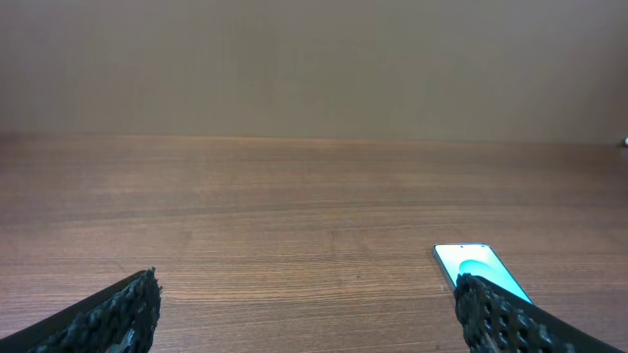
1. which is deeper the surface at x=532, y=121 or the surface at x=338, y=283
surface at x=532, y=121
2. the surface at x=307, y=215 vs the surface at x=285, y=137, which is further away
surface at x=285, y=137
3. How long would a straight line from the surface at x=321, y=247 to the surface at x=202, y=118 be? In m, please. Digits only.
0.370
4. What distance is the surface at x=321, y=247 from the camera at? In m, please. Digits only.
0.366
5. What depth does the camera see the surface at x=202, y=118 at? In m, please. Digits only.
0.596
